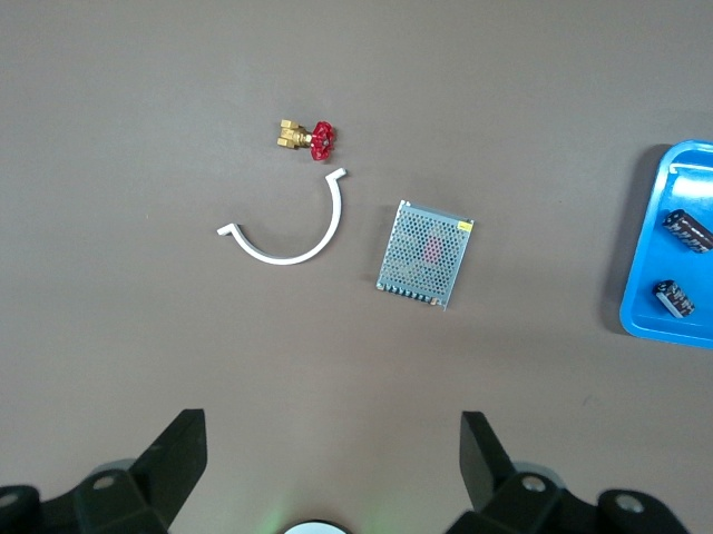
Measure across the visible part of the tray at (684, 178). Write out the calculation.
True span: about 25.1 cm
Opposite edges: (666, 152), (666, 340)
Apparent span = 340 - 152 = 188 px
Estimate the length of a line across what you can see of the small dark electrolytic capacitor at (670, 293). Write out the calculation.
True span: about 5.5 cm
Opposite edges: (660, 282), (687, 314)
Apparent span = sqrt((687 - 660)^2 + (314 - 282)^2) = 42 px
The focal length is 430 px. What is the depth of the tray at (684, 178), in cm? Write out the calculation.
Depth = focal length * true span / apparent span = 430 * 25.1 / 188 = 57.4 cm
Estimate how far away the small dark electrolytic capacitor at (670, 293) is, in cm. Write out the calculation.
Depth = focal length * true span / apparent span = 430 * 5.5 / 42 = 56.3 cm
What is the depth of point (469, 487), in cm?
13.7
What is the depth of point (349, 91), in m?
0.585
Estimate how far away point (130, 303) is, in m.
0.658
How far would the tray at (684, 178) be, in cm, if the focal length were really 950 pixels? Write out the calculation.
Depth = focal length * true span / apparent span = 950 * 25.1 / 188 = 126.8 cm
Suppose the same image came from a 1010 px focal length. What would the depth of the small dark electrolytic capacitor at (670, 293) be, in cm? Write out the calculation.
Depth = focal length * true span / apparent span = 1010 * 5.5 / 42 = 132.3 cm
